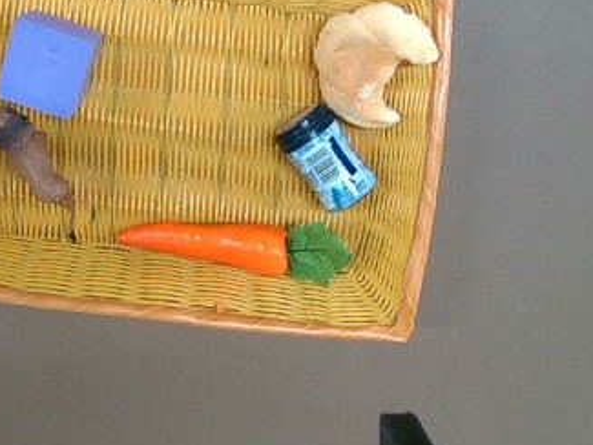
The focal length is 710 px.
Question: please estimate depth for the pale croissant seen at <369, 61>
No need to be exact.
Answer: Its depth is about 52 cm.

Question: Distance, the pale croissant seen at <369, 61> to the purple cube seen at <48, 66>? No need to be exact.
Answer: Roughly 23 cm in a straight line.

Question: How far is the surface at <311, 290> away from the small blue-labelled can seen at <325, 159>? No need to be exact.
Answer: Around 11 cm.

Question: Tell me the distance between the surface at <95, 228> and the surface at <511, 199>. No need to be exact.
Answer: It comes to 35 cm.

